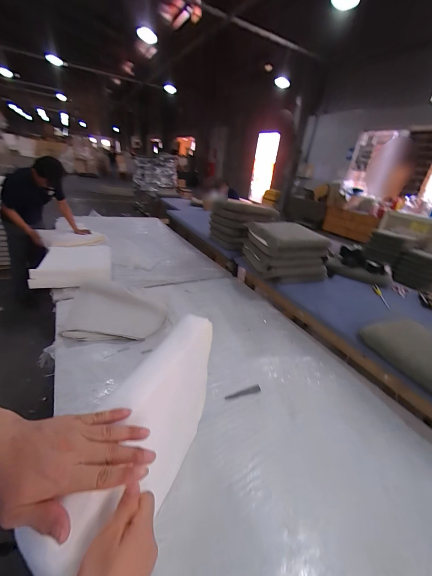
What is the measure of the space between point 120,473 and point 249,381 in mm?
787

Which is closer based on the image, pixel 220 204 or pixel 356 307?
pixel 356 307

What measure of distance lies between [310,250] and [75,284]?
57.28 inches

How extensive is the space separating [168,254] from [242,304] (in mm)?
1001

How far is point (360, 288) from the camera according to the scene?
5.418ft

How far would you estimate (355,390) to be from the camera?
994mm

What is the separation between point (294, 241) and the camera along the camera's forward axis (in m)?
1.420

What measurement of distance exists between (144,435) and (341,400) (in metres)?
0.876

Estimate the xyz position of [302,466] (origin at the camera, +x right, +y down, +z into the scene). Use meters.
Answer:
(0.261, 0.540, 0.740)

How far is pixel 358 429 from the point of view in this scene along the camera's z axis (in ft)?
2.796

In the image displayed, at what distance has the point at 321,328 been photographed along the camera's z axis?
52.41 inches

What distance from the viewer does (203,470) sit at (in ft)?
2.304

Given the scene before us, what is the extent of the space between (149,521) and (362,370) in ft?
3.659

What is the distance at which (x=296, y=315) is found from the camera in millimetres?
1463

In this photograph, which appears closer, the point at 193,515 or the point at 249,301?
the point at 193,515

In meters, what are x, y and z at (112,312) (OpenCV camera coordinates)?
(-0.580, 0.136, 1.372)

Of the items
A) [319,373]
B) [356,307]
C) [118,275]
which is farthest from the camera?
[118,275]

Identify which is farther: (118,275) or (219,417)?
(118,275)

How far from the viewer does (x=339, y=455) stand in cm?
77.8

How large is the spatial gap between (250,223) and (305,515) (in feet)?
5.216

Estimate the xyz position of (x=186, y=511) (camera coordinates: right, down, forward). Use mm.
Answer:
(-75, 566, 619)

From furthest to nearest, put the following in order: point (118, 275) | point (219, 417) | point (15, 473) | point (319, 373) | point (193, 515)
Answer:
1. point (118, 275)
2. point (319, 373)
3. point (219, 417)
4. point (193, 515)
5. point (15, 473)

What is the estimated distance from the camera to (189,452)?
736 millimetres
